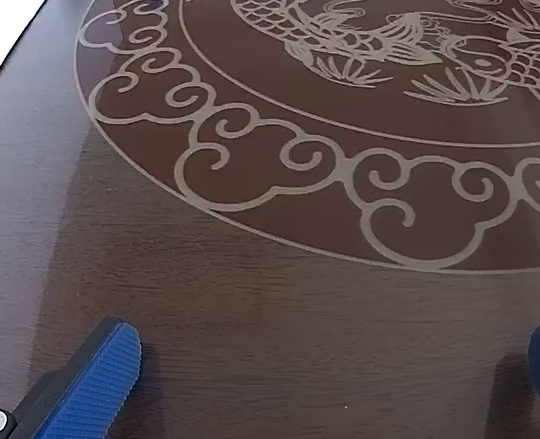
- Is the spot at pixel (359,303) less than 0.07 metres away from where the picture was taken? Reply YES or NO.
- NO
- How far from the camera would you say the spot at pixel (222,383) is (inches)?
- 4.5 inches
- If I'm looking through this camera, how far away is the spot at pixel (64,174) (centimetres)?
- 16.0 centimetres
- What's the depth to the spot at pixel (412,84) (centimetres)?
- 17.1 centimetres
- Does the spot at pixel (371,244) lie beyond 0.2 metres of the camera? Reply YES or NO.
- NO
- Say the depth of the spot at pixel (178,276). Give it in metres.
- 0.133 metres
